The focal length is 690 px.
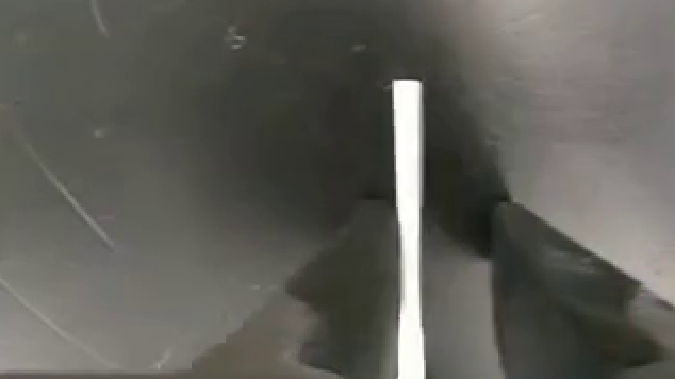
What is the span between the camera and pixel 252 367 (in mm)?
61

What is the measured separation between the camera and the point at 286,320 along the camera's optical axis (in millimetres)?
70

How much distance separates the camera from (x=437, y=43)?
94 mm

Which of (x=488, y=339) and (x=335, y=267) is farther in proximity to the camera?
(x=488, y=339)

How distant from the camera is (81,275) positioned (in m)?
0.103

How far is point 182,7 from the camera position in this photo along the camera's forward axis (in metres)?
0.091

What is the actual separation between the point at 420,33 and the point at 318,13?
0.047 ft

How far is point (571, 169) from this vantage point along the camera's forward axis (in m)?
0.101

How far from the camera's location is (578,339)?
0.234ft

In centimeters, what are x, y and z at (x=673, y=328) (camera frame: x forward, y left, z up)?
(6.6, -3.2, -1.3)

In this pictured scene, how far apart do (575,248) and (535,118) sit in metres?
0.021

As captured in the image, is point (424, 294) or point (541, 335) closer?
point (541, 335)

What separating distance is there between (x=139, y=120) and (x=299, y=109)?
0.022 metres

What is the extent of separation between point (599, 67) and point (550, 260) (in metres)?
0.031

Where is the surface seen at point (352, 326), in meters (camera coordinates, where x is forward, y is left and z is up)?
(0.070, -0.002, -0.013)

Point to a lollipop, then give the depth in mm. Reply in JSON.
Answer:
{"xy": [407, 367], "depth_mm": 113}

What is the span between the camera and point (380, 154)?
9.9cm
